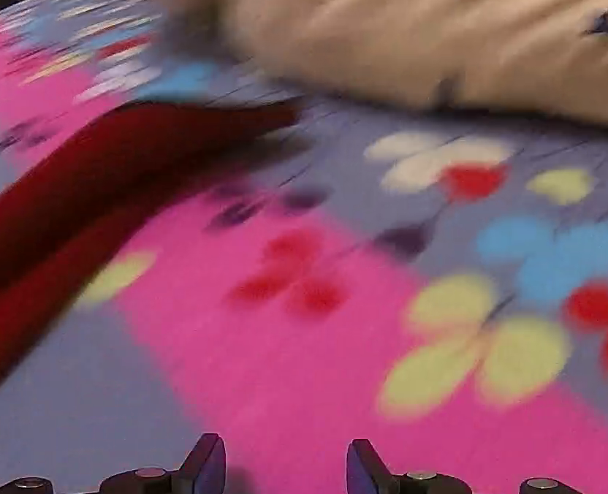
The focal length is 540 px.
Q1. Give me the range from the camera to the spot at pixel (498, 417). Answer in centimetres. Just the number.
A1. 16.7

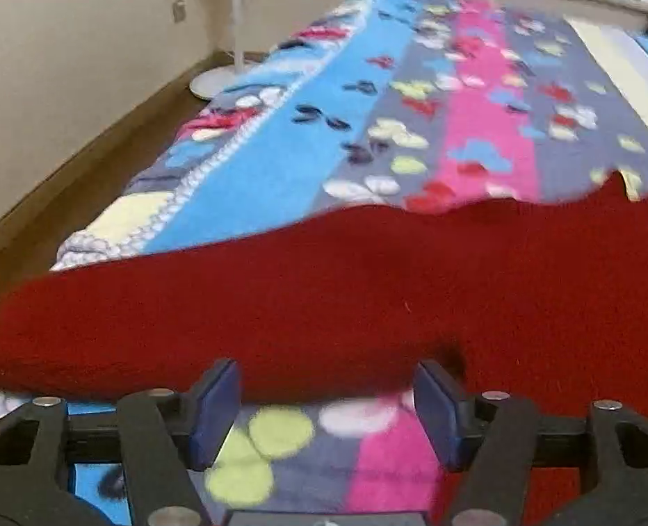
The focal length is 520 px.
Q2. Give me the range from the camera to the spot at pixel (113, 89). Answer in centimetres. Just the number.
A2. 153.5

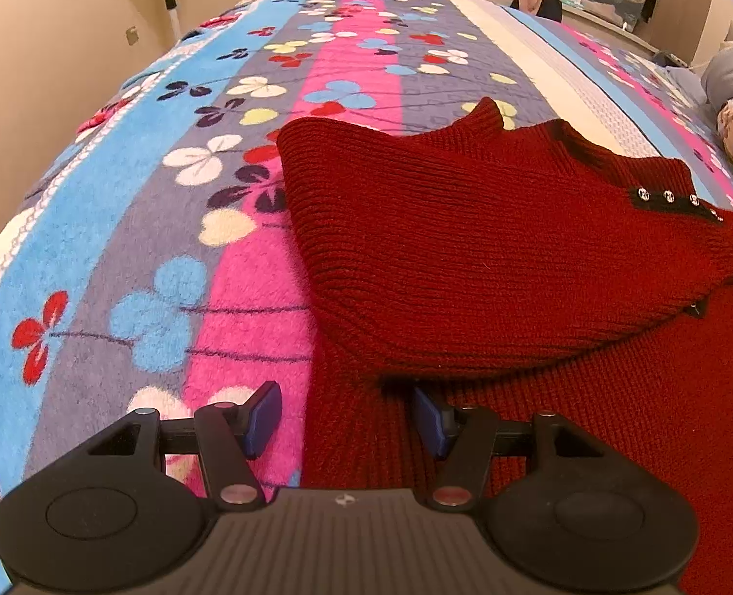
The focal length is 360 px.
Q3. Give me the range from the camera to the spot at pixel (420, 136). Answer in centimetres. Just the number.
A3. 26.1

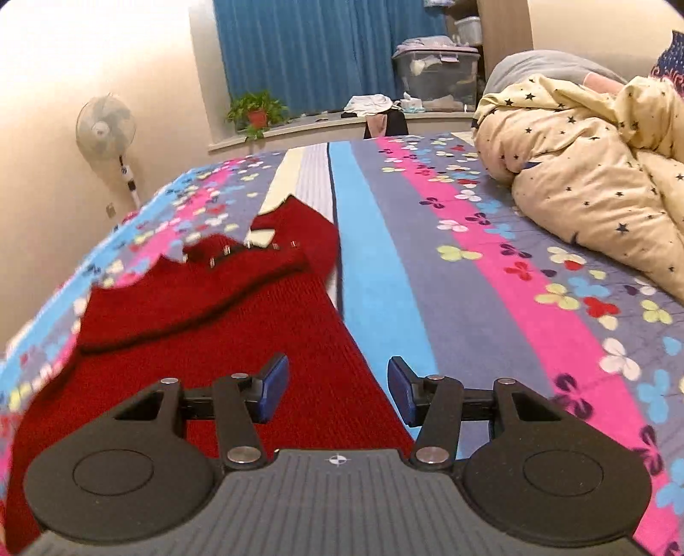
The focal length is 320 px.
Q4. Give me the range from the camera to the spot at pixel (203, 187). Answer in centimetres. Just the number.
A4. 114.2

